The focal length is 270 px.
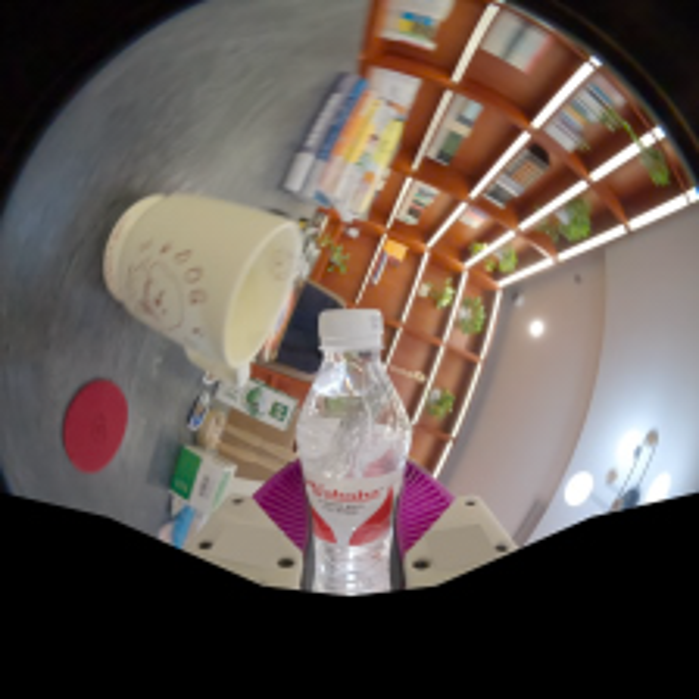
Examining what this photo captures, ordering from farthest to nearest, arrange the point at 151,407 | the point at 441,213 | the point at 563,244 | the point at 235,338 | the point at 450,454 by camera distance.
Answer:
the point at 450,454 > the point at 441,213 > the point at 563,244 > the point at 151,407 > the point at 235,338

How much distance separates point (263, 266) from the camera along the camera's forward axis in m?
0.171

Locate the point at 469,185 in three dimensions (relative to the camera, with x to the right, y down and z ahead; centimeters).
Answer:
(81.8, -111.8, 149.5)

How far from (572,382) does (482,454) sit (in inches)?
40.23

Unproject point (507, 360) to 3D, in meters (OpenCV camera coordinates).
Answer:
(1.436, 0.109, 2.213)

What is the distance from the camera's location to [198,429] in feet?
1.200

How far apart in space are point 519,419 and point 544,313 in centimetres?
92.0

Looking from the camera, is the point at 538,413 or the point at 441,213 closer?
the point at 538,413

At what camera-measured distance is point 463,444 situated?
2.338 meters

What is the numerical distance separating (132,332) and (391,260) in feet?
8.313

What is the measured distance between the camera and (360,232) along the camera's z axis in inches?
98.43

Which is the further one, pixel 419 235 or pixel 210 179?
pixel 419 235

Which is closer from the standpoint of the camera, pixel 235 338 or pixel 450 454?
pixel 235 338

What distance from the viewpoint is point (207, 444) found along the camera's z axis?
379 mm

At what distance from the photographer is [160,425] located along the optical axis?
0.820 feet

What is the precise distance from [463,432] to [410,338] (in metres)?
1.030

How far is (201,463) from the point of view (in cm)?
31.6

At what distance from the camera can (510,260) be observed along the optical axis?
6.384 ft

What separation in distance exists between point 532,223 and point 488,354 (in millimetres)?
1362

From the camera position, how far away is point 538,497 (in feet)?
4.035

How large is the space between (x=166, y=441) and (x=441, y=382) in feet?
8.158

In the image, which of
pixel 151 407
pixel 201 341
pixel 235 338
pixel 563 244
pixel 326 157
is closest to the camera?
pixel 201 341

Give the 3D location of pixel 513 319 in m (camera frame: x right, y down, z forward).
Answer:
(1.575, -0.278, 2.298)
